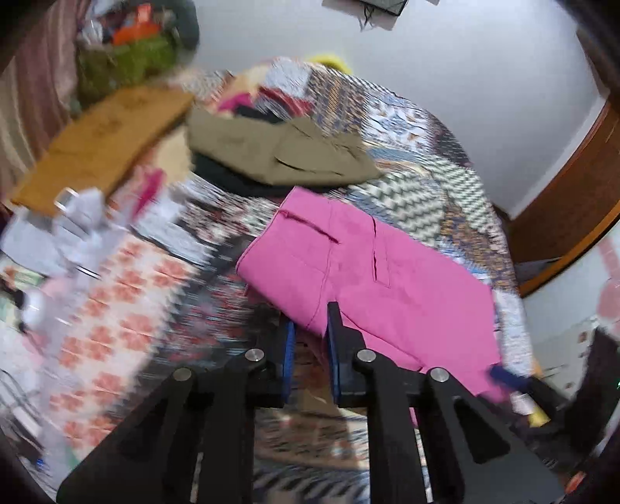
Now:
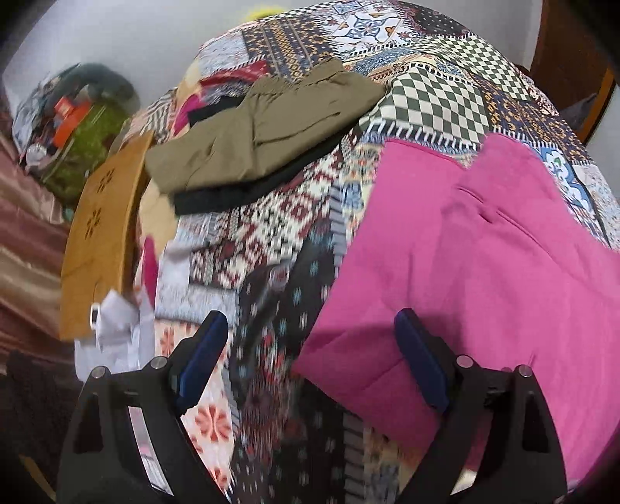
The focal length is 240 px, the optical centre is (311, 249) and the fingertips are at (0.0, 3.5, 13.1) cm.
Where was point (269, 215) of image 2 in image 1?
[259, 211]
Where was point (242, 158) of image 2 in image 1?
[260, 163]
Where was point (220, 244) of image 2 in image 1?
[212, 208]
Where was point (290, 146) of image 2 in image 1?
[297, 176]
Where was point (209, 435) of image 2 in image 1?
[126, 340]
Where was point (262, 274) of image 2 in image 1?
[239, 240]
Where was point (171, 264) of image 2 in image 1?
[167, 199]
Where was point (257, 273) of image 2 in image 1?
[234, 240]
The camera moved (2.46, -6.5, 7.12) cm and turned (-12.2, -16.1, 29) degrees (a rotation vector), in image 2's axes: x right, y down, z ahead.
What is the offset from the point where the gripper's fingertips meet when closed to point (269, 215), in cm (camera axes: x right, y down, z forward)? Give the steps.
Match in image 1: (259, 211)
Lens distortion: small
With the camera's turn undone = (259, 211) rotated by (12.2, 16.1, -29) degrees = (299, 174)
Disparity in y = 174 - 215 = -41 px
Pixels from centre = 174 - 249 = -75 px
Depth = (focal length * move down - pixels from centre * move ahead) / disparity = (240 * (-6.5) - (-75) * 7.12) / (-41) = (-1560 - (-534)) / (-41) = -1026 / (-41) = 25.0 cm
Right of the camera = (x - centre x) * depth / focal length = (269 - 311) * 25.0 / 240 = -4.4 cm
Down from the camera = (y - centre y) * depth / focal length = (215 - 249) * 25.0 / 240 = -3.5 cm
Offset = (right, down, depth) - fingertips = (-4.4, -3.5, 25.0) - (0.0, 3.5, 13.1) = (-4.4, -7.0, 11.9) cm
Would the fingertips close on that exact spot? no
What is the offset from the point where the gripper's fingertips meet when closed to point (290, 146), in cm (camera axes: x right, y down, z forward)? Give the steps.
Match in image 1: (297, 176)
Lens distortion: too large to triangulate
Estimated depth ~ 26.7 cm
Right of the camera ~ -2.4 cm
Down from the camera ~ -12.3 cm
Offset = (right, down, depth) - fingertips = (-2.4, -12.3, 26.7) - (0.0, 3.5, 13.1) = (-2.4, -15.8, 13.6) cm
Would the fingertips close on that exact spot? no
